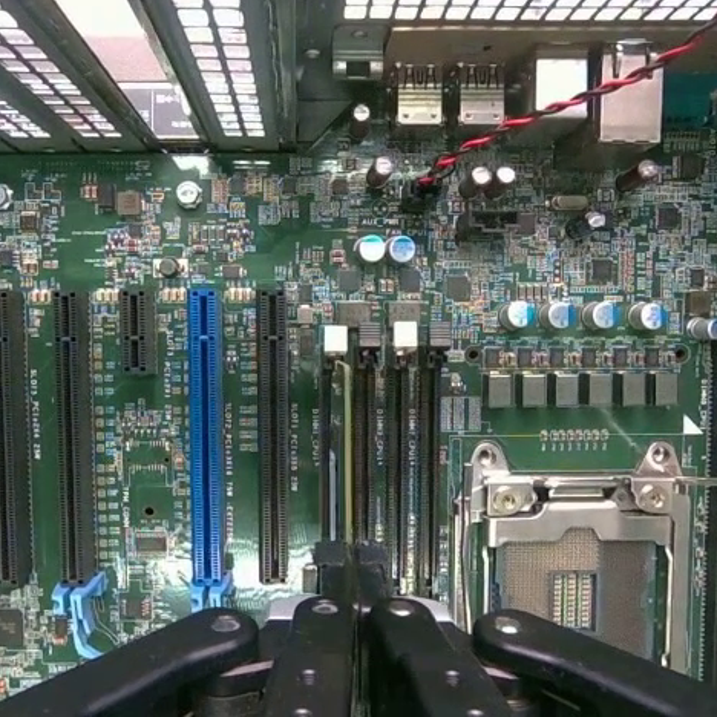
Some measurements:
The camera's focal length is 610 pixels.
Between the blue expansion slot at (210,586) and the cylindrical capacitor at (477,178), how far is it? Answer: Close to 5.7 inches.
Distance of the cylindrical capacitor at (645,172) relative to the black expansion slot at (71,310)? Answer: ~6.9 inches
